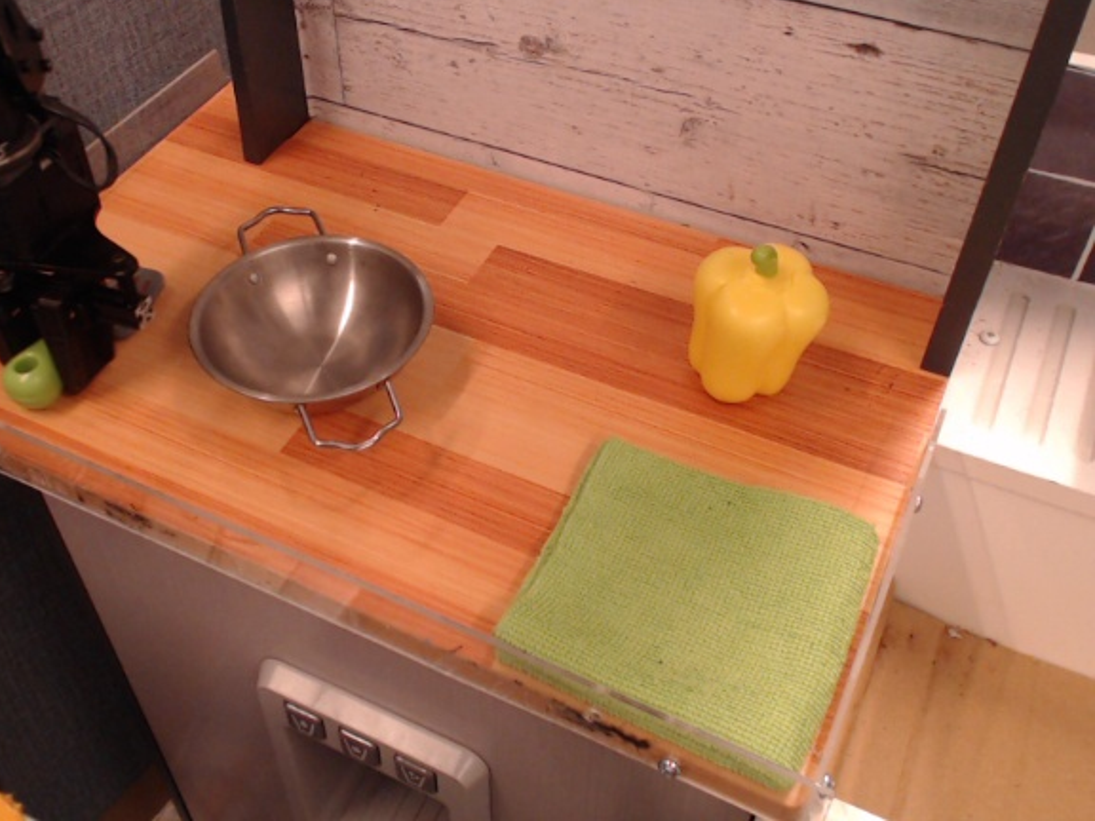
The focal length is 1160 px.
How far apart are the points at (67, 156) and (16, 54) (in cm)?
5.4
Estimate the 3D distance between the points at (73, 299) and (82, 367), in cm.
3.4
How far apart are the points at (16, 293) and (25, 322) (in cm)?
2.4
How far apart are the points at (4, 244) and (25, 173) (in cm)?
2.9
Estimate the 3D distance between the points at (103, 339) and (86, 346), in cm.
1.1
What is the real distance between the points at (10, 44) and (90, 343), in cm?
13.0
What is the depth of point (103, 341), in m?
0.482
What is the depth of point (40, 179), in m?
0.430
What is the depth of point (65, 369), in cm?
46.5
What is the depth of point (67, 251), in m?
0.439
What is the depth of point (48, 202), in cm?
43.7
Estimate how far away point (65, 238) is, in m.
0.446
